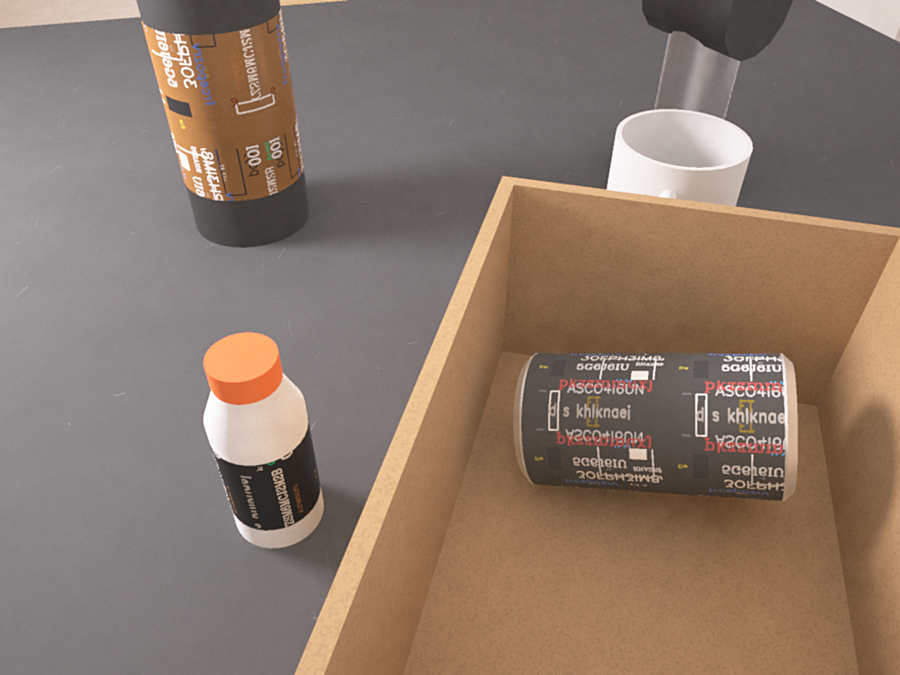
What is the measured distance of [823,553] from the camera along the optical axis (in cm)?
35.1

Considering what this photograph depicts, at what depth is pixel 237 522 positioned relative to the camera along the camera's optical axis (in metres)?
0.35

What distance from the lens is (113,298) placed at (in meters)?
0.50

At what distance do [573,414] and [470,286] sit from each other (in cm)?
7.6

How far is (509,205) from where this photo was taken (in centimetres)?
37.7

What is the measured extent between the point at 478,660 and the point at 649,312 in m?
0.21

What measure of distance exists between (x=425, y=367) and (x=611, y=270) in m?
0.16

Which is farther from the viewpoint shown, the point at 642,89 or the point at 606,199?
the point at 642,89

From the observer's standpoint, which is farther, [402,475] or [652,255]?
[652,255]

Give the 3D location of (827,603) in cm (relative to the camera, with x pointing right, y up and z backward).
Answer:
(17.1, -12.0, -33.2)

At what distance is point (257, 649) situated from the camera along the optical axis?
31.8 centimetres

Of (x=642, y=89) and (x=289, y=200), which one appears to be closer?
(x=289, y=200)

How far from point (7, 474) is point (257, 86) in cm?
27.4

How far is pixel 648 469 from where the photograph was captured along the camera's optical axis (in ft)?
1.07

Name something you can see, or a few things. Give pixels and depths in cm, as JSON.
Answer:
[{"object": "can", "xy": [659, 423], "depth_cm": 31.9}]

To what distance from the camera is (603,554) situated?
35.0 cm

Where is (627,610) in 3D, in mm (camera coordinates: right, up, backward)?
(80, -123, -329)

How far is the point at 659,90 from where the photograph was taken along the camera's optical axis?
1.911ft
